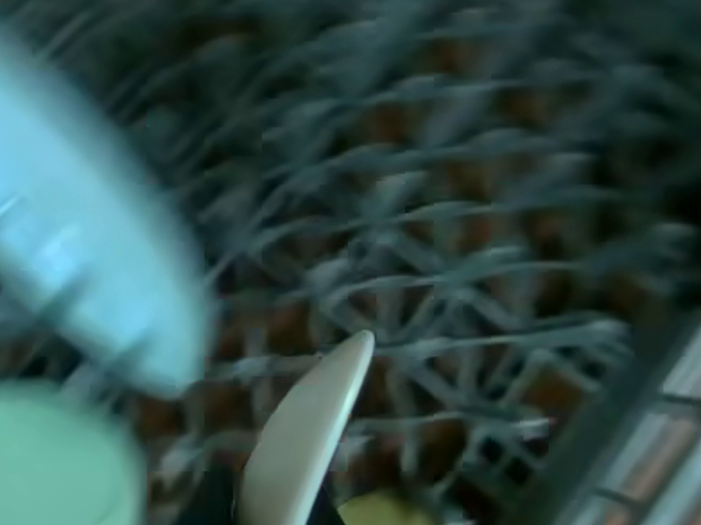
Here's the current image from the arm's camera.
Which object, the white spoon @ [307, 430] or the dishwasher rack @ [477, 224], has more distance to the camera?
The dishwasher rack.

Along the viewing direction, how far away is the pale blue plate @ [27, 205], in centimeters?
26.9 cm.

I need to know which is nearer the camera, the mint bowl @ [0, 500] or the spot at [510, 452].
The mint bowl @ [0, 500].

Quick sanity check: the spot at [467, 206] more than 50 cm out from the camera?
No.

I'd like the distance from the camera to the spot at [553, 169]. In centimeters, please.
36.7 cm.

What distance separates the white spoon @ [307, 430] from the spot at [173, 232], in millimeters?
275 mm.

